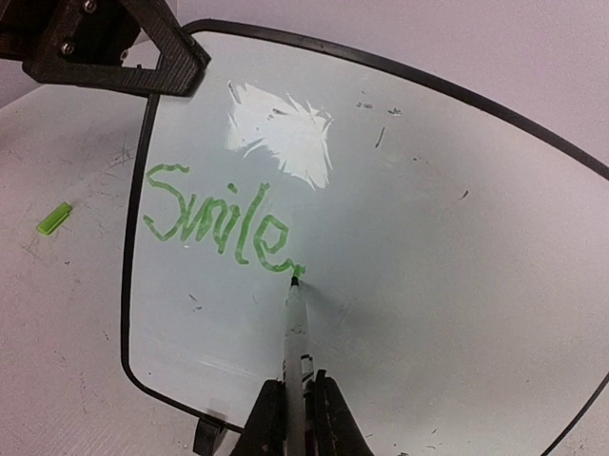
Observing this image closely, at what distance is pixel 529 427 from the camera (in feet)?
0.48

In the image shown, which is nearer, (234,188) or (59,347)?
(234,188)

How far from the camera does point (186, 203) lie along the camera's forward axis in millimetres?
134

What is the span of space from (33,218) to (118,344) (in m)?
0.18

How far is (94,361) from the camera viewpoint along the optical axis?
0.20 metres

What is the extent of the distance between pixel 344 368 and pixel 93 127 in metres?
0.44

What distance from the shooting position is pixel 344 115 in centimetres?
11.5

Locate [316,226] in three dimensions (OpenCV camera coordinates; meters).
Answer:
(0.008, -0.002, 0.128)

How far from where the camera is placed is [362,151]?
0.12 metres

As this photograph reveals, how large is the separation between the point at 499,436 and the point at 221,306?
186 millimetres

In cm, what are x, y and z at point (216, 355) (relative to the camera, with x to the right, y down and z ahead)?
(-4.1, 6.3, 15.4)

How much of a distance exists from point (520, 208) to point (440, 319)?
0.06 m

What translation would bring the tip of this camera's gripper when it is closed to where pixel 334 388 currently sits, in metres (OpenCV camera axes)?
(0.008, -0.007, -0.010)

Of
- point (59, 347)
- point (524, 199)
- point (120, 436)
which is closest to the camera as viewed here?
point (524, 199)

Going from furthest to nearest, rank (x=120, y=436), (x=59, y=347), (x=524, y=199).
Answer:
1. (x=59, y=347)
2. (x=120, y=436)
3. (x=524, y=199)

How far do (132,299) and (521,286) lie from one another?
7.46 inches

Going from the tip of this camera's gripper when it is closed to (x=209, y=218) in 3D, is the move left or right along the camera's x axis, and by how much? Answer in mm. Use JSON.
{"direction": "left", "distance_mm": 39}

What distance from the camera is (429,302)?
13.0 centimetres

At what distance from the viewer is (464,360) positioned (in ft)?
0.45

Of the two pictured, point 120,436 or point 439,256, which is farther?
point 120,436

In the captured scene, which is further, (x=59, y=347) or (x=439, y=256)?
(x=59, y=347)

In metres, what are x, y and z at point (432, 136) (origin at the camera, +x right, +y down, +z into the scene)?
(0.051, -0.036, 0.112)

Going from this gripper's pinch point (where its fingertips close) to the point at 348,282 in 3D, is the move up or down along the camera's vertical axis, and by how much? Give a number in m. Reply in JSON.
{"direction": "up", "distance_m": 0.030}

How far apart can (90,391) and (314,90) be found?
0.784ft

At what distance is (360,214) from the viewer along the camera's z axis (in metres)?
0.12

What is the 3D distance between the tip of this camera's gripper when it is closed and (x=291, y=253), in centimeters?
5.8

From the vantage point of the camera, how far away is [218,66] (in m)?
0.12
